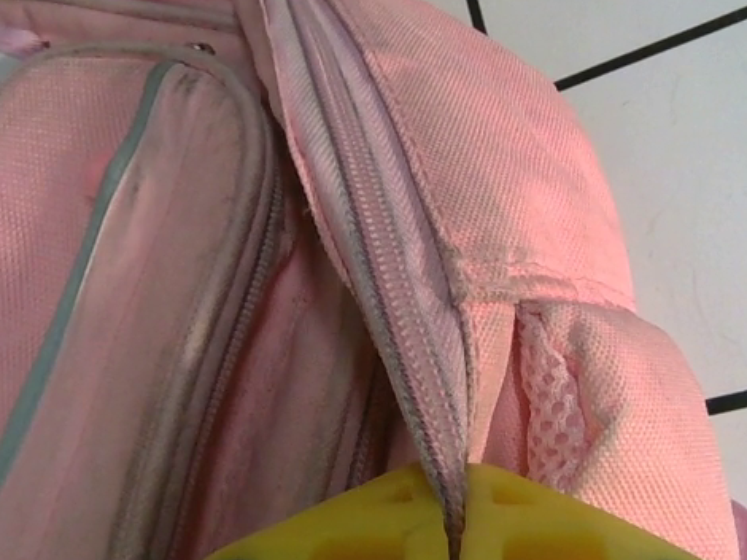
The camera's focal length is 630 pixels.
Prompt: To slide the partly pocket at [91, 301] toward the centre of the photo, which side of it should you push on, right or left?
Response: left

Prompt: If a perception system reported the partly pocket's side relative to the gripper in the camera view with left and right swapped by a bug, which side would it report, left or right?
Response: right

